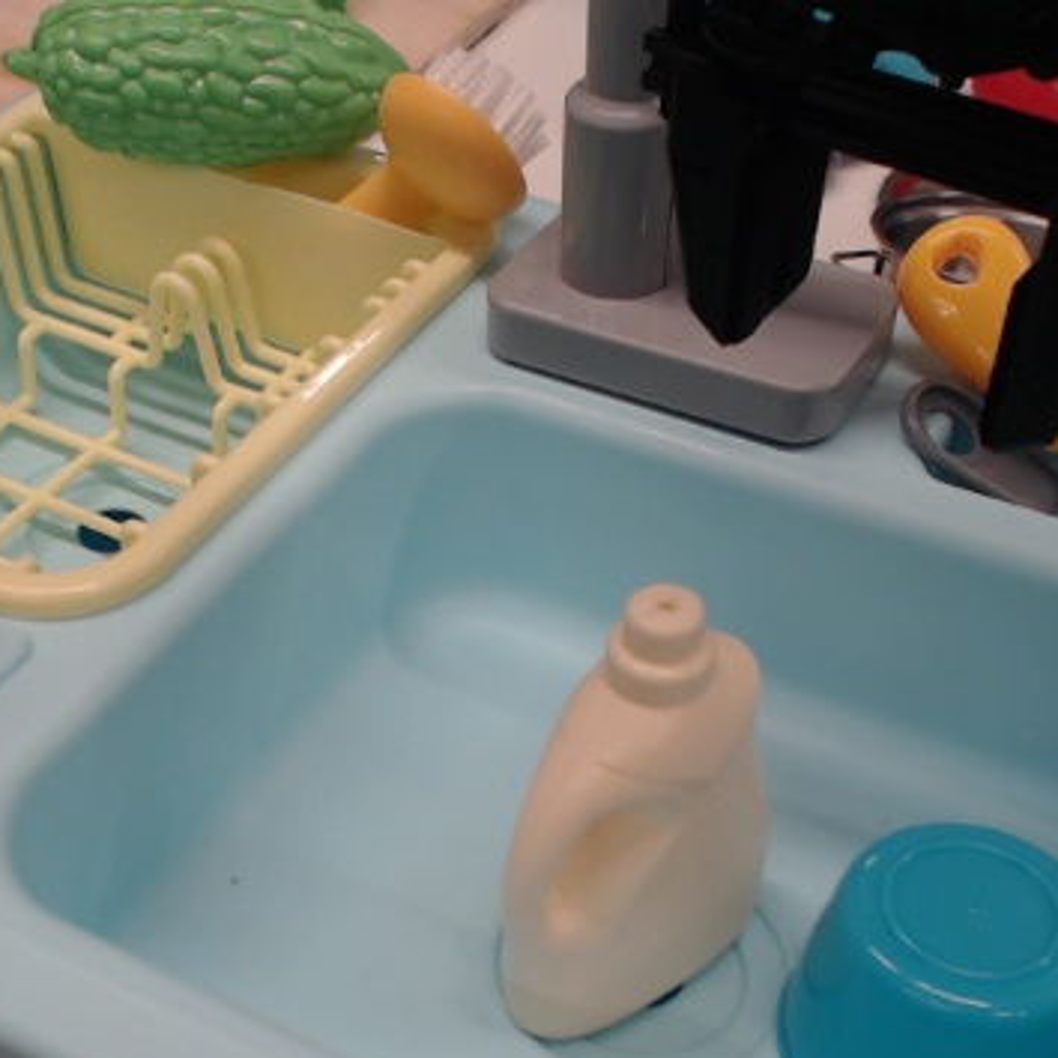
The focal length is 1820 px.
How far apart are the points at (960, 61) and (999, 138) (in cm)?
1.8
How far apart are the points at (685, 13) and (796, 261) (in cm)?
5.2
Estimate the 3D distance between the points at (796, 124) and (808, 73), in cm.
0.8
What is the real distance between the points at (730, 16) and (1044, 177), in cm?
5.5
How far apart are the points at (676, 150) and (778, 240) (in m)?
0.030
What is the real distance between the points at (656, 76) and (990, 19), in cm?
6.4
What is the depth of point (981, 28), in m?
0.253
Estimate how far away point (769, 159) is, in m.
0.296
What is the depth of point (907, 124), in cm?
27.7
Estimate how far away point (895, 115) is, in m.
0.277
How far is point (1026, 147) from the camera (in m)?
0.268
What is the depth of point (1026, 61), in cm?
25.3
